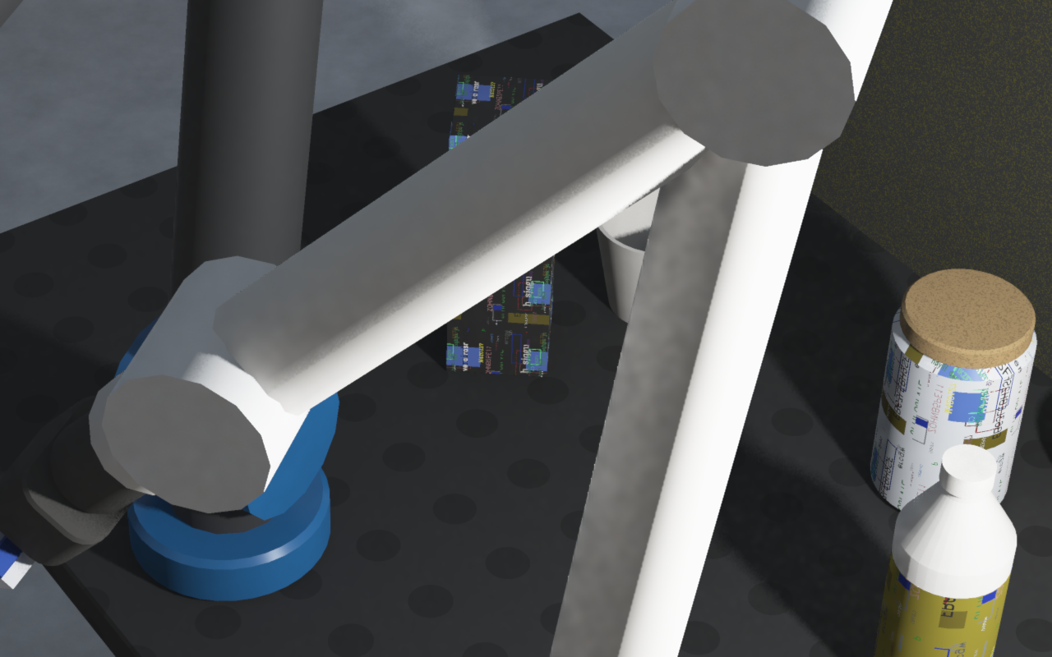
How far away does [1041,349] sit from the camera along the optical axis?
1.998 meters

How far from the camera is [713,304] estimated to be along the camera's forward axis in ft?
3.252

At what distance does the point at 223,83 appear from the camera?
140.1cm

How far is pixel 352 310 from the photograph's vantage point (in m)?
1.004

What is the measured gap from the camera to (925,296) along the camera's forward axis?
1586 mm

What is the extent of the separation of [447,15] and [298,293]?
216.5 cm

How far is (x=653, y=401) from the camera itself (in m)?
1.032

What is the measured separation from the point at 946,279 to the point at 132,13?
173.6cm

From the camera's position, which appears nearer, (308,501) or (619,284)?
(308,501)

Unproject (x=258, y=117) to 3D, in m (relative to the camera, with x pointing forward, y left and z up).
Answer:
(1.409, 0.145, 0.115)

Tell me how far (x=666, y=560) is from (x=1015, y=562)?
58.3cm

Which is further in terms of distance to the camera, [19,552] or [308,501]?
[308,501]

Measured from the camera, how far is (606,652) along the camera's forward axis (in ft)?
3.712

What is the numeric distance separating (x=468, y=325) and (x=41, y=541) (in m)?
0.586

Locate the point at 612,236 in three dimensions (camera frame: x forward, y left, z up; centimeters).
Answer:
(178.9, -6.0, 6.4)

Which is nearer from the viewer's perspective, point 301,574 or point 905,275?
point 301,574

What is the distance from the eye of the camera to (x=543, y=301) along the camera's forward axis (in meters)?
1.694
